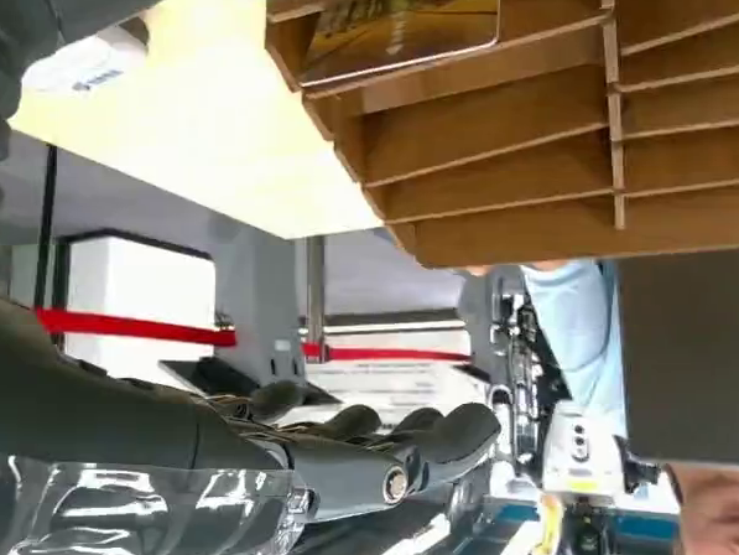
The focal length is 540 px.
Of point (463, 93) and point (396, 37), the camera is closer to point (396, 37).
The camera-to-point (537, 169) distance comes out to 22 centimeters.
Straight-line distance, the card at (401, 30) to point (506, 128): 7 centimeters.
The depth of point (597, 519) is 189 centimeters.
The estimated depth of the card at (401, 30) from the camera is 15 centimeters.
